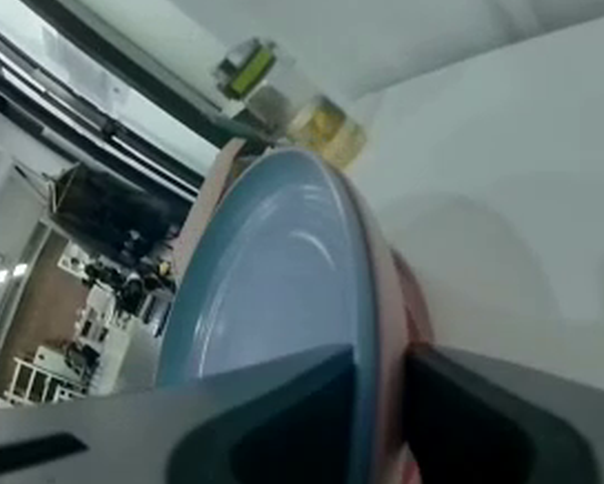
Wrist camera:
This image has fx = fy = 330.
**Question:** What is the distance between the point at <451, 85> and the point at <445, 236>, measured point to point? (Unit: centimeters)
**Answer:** 17.7 cm

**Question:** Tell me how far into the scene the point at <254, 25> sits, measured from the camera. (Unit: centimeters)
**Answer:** 40.7 cm

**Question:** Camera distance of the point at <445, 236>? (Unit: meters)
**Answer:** 0.218 m

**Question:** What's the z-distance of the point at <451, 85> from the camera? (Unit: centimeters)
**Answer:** 28.7 cm

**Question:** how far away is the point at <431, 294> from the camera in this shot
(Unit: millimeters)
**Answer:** 207 mm

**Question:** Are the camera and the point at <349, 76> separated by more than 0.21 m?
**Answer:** yes

